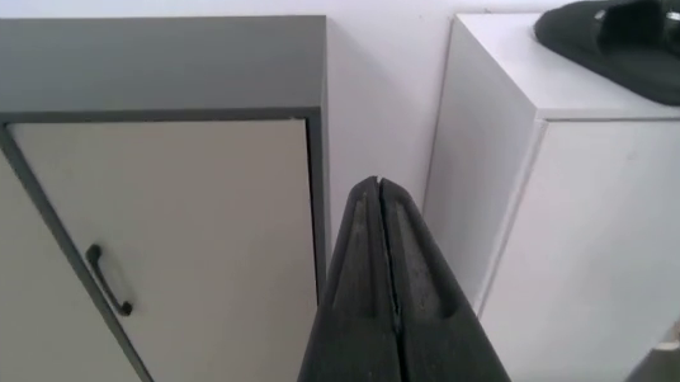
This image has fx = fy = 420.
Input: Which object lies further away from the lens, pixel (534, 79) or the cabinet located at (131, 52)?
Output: cabinet located at (131, 52)
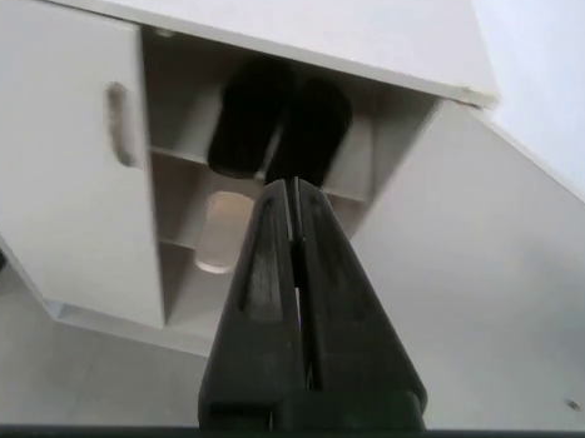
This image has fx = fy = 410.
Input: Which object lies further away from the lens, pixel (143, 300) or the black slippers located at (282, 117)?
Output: pixel (143, 300)
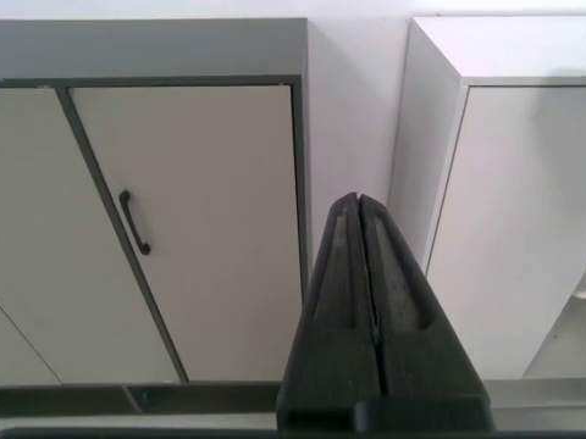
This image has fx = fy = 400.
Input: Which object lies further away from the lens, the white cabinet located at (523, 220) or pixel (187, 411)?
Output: pixel (187, 411)
